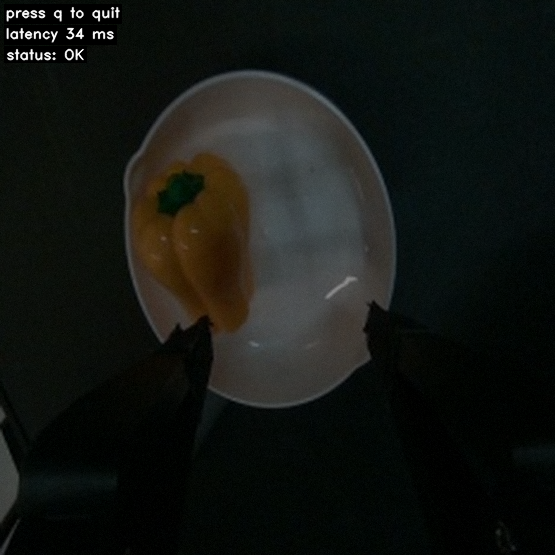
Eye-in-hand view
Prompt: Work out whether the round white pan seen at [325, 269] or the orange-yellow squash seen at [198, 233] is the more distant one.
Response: The round white pan is the more distant one.

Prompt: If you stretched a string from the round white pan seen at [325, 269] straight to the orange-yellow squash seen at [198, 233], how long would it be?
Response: Somewhere around 7.1 cm.

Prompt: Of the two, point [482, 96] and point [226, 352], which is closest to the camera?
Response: Pretty sure it's point [482, 96].

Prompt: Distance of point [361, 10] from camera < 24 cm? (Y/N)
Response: Y

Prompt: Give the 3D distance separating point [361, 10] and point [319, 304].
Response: Somewhere around 10.3 cm.

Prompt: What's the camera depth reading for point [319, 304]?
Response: About 19.3 cm from the camera.

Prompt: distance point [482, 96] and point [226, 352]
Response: My estimate is 15.1 cm.

